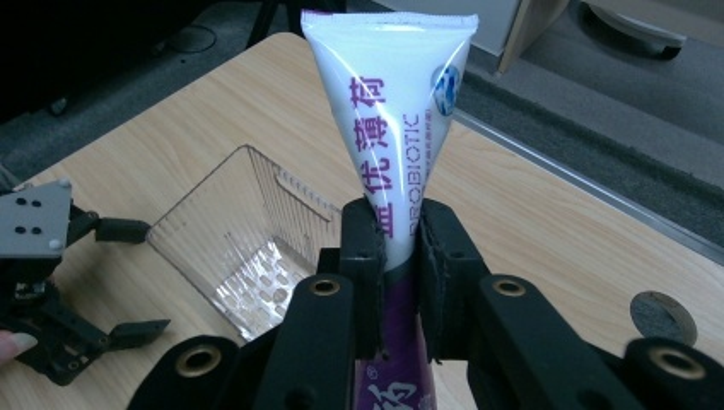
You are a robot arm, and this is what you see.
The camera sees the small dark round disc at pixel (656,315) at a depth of 0.308 meters.
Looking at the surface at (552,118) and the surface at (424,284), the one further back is the surface at (552,118).
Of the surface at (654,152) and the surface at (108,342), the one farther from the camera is the surface at (654,152).
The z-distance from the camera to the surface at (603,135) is 1.238 meters.
